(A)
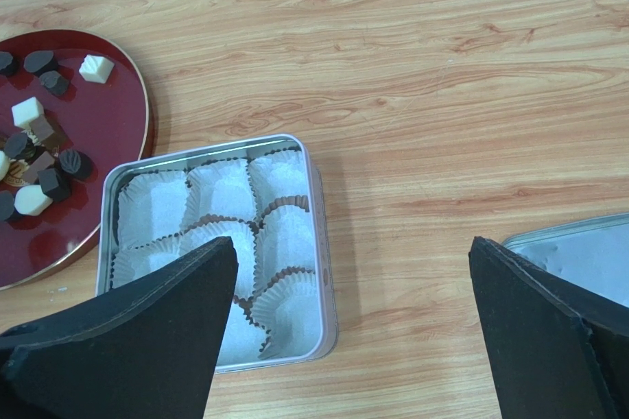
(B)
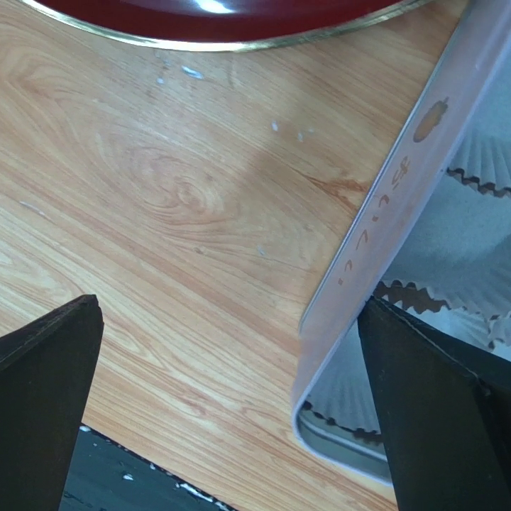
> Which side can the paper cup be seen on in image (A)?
Left.
